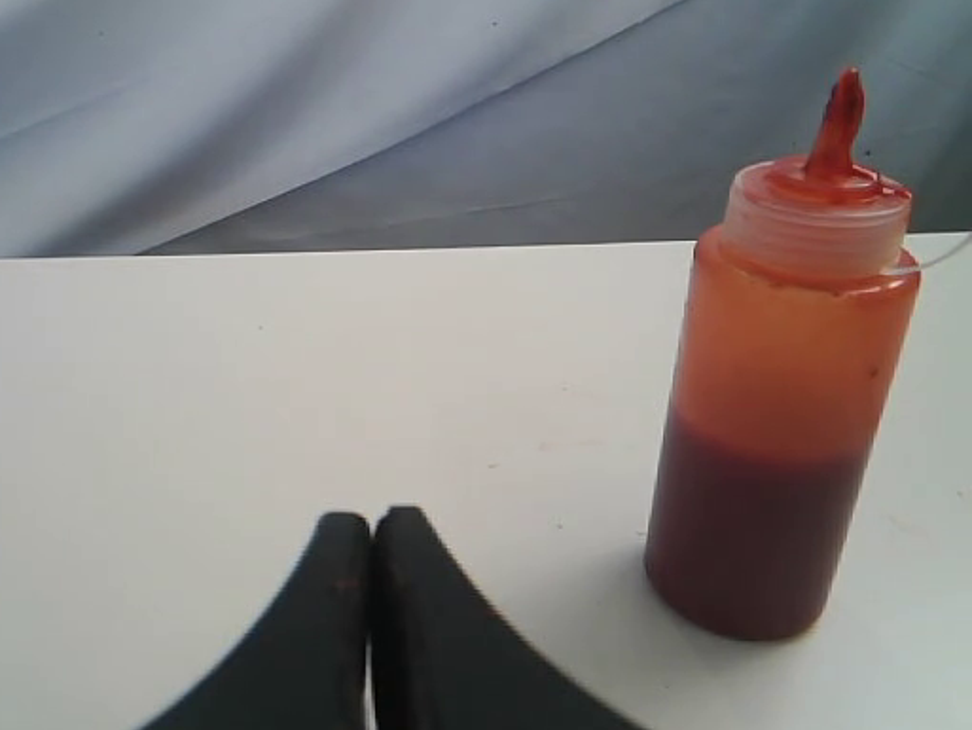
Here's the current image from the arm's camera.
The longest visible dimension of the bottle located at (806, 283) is 20.4 centimetres.
